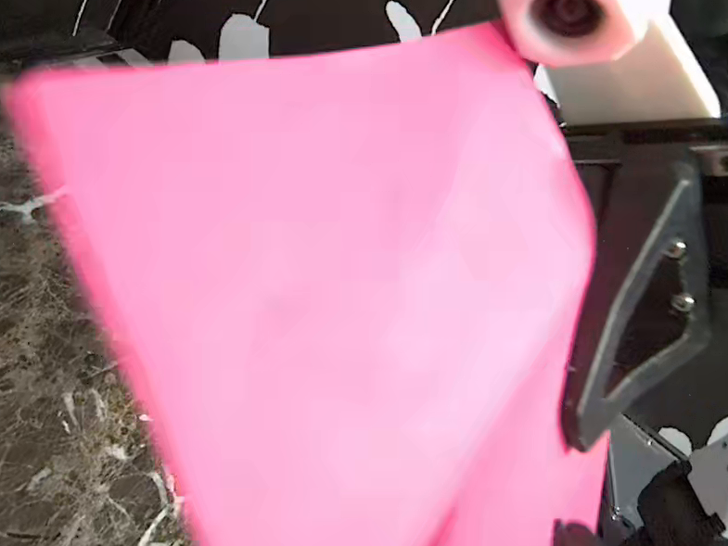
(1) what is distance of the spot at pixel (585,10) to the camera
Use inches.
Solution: 6
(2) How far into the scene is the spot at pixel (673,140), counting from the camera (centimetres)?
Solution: 19
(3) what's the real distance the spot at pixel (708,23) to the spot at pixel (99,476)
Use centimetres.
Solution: 41
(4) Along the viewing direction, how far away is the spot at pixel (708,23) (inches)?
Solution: 8
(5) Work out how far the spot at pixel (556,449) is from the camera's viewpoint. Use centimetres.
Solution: 16
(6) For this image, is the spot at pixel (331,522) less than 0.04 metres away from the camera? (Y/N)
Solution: N
